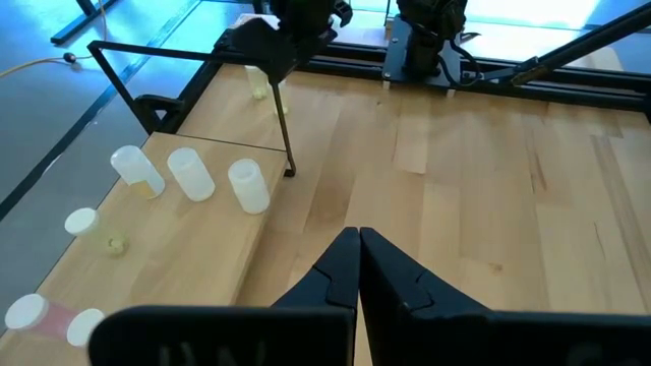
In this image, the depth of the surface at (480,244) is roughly 391 millimetres.
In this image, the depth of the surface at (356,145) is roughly 486 millimetres.
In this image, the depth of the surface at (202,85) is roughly 565 millimetres.
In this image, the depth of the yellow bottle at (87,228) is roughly 301 millimetres.
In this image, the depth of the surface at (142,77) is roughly 1671 millimetres.
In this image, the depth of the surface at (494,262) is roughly 377 millimetres.
